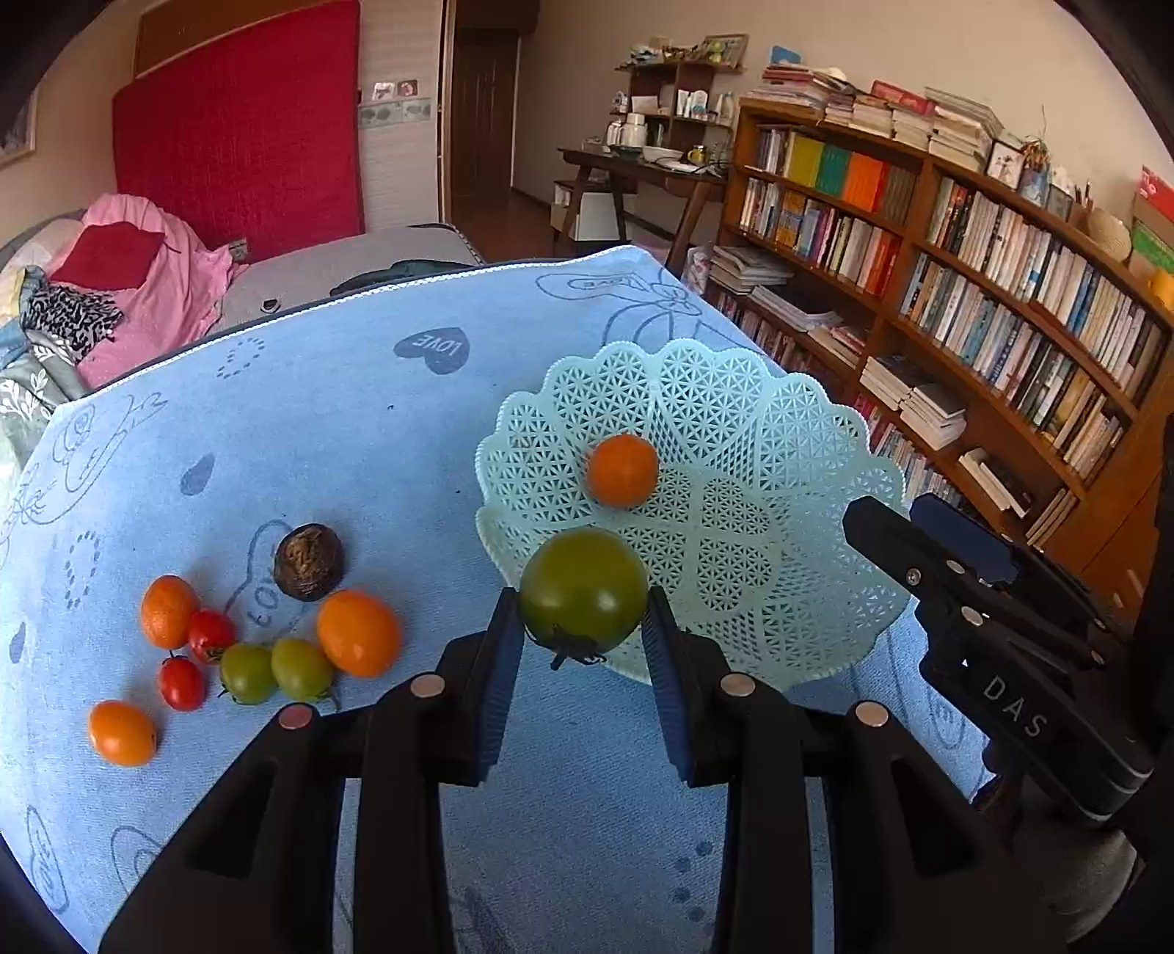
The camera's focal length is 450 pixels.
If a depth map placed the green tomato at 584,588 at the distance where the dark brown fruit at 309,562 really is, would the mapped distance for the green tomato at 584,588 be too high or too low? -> Too high.
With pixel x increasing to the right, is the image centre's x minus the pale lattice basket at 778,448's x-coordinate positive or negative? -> Negative.
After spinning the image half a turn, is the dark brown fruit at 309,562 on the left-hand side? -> No.
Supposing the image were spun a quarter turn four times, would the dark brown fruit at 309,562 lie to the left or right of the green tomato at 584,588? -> Left.
